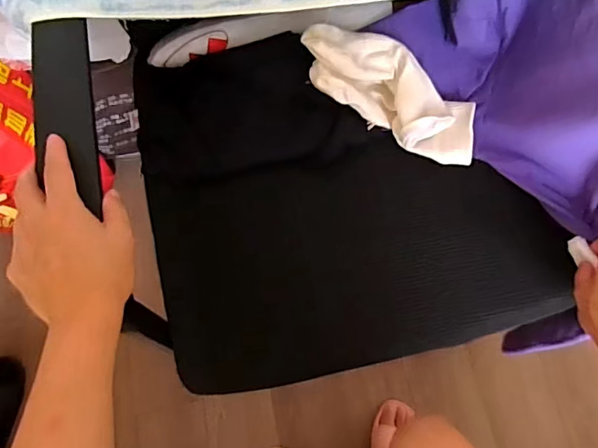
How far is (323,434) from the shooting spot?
0.90 m

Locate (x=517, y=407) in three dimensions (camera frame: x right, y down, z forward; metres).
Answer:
(0.403, 0.338, 0.901)

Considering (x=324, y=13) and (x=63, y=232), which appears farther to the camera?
(x=324, y=13)

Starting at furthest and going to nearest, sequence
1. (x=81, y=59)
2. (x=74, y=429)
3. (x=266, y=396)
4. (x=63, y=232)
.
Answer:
(x=266, y=396) > (x=81, y=59) > (x=63, y=232) > (x=74, y=429)

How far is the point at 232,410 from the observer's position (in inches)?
35.82

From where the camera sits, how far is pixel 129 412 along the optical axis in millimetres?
912

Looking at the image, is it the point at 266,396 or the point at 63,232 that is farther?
the point at 266,396

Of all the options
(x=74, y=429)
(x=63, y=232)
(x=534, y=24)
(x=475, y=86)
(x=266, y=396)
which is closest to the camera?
(x=74, y=429)

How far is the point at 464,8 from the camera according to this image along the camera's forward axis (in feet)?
1.79

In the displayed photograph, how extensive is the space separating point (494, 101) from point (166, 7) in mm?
373

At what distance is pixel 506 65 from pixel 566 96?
0.10 meters

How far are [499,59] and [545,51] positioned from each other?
70 millimetres

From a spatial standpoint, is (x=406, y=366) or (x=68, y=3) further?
(x=406, y=366)

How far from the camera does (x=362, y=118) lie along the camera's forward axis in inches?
22.28

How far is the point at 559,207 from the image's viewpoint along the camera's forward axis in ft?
1.78

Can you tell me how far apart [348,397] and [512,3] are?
691 mm

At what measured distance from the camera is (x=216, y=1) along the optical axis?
0.50 m

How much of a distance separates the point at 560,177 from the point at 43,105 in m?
0.52

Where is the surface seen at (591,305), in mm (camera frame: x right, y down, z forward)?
(281, 78, 469)

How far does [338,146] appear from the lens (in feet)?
1.89

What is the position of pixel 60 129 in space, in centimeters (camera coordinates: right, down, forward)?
(-18.8, -7.5, 38.5)

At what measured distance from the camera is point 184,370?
52.7 centimetres

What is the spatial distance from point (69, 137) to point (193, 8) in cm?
19.3
